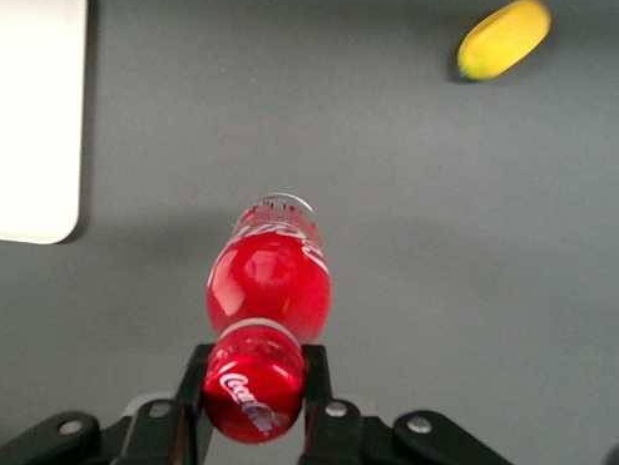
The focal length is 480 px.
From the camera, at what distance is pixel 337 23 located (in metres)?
0.451

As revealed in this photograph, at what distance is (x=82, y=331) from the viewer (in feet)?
1.630

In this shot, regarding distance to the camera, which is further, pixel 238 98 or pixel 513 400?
pixel 513 400

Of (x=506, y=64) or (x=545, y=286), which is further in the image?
(x=545, y=286)

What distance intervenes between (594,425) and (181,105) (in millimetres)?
567

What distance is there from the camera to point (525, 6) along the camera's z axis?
0.430 metres

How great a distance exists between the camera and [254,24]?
44.5 cm

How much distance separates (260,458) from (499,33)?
495 millimetres

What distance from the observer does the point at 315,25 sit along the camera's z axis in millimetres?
450

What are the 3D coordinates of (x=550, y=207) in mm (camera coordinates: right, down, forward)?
(247, -26, 506)

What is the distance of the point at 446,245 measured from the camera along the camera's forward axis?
1.662 feet

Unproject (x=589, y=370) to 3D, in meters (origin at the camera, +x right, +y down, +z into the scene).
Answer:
(0.305, 0.150, 0.549)

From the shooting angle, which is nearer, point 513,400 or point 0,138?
point 0,138

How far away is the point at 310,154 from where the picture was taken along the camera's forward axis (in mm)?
476

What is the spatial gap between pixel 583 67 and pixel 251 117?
330 millimetres

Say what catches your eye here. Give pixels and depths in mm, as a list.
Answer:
- cap (251, 386): 123 mm

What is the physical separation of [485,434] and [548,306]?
0.523 ft

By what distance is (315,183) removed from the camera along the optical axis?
48.3cm
